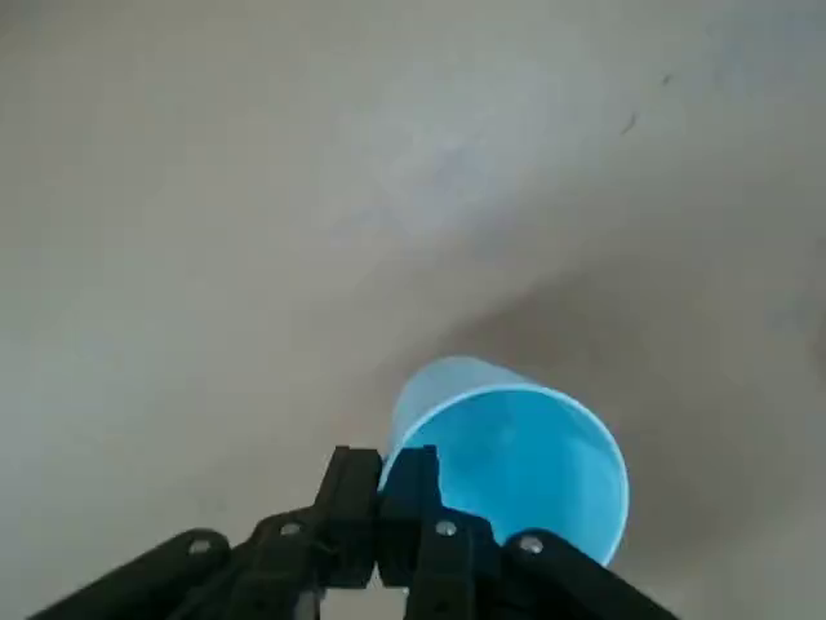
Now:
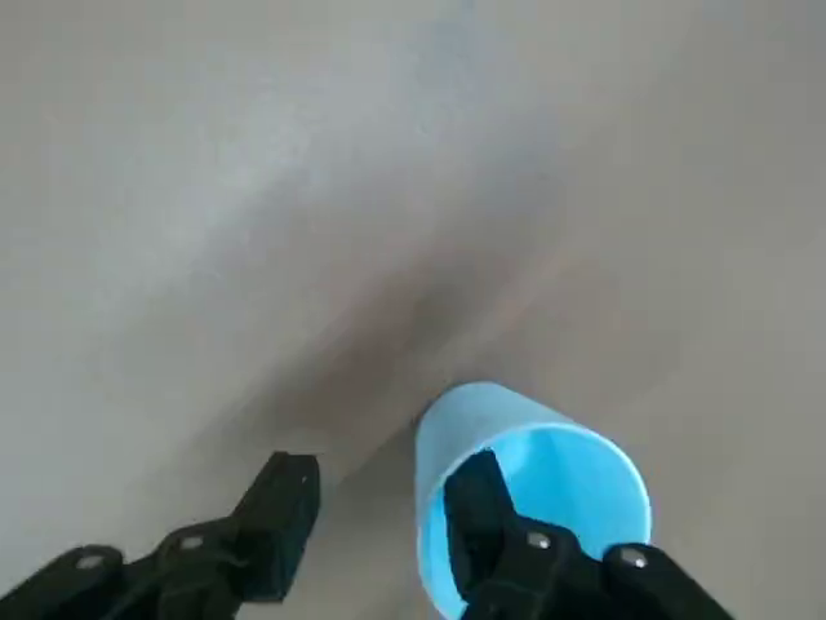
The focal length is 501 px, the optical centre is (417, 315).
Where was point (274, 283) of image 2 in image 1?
[335, 267]
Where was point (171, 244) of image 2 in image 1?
[289, 235]
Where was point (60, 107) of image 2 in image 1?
[254, 159]
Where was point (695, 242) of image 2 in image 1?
[593, 303]
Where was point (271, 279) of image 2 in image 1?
[334, 265]
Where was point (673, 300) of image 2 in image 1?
[571, 336]
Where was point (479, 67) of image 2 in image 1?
[471, 173]
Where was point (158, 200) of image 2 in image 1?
[287, 212]
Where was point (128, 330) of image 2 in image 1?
[260, 273]
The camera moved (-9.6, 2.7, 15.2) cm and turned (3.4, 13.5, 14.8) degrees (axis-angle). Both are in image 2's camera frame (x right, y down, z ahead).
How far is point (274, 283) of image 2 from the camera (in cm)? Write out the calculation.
In image 1: (335, 267)
Lens distortion: small
Corrected for the turn = (335, 267) rotated by (-3.4, -13.5, -14.8) degrees = (202, 334)
Shift in x = 202 − 274 = -72 px
Pixels from centre = 202 − 417 = -215 px
Depth = (focal length × move right − pixels from centre × move ahead) / shift = (501 × (-9.6) − (-215) × 15.2) / (-72) = (-4809.6 − (-3268)) / (-72) = -1541.6 / (-72) = 21.4 cm
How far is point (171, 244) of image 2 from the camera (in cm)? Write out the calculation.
In image 1: (289, 235)
Lens distortion: small
Corrected for the turn = (289, 235) rotated by (-3.4, -13.5, -14.8) degrees = (140, 313)
Shift in y = 313 − 244 = 69 px
Pixels from centre = 313 − 315 = -2 px
Depth = (focal length × move down − pixels from centre × move ahead) / shift = (501 × 2.7 − (-2) × 15.2) / 69 = (1352.7 − (-30.4)) / 69 = 1383.1 / 69 = 20.0 cm
